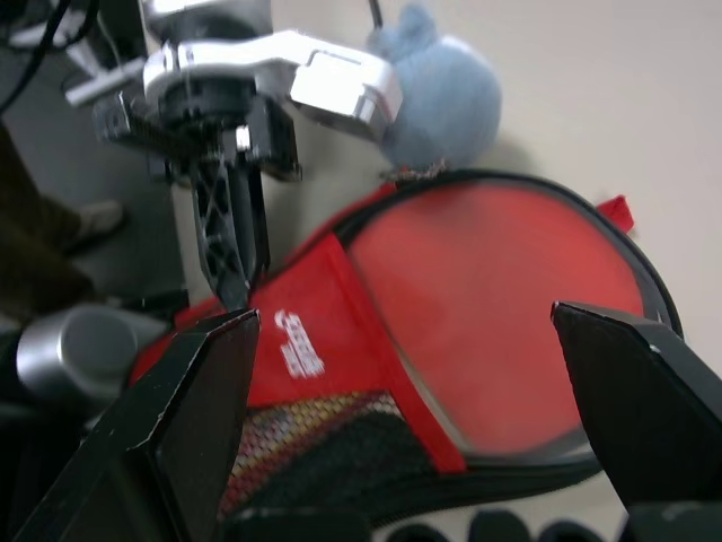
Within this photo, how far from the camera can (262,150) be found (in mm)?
199

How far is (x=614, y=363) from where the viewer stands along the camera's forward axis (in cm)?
7.9

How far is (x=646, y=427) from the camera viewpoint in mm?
70

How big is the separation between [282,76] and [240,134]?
0.106ft

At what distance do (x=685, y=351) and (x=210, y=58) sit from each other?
19.7cm

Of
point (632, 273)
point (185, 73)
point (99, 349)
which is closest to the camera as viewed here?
point (185, 73)

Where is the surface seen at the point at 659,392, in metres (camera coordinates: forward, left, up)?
(0.068, -0.046, -0.019)

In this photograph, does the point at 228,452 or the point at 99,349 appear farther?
the point at 99,349

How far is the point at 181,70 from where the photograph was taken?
19.1cm

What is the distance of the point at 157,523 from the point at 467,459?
0.179 m

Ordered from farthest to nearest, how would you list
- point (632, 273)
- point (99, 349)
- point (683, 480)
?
point (99, 349)
point (632, 273)
point (683, 480)

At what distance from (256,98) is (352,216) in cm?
8.6

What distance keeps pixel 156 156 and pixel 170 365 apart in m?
0.173

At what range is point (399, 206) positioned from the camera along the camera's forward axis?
26.4cm

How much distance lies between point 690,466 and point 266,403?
18.8 centimetres

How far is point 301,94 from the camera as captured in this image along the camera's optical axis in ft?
0.632

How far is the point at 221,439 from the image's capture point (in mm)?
76

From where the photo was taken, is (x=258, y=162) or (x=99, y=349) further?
(x=99, y=349)

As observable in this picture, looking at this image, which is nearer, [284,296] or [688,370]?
[688,370]

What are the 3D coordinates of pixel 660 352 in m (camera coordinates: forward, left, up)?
(0.070, -0.048, -0.013)

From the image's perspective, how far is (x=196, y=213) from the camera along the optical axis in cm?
21.7

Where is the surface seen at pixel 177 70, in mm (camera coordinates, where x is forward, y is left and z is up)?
(191, 77, 86)

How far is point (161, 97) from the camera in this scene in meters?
0.201
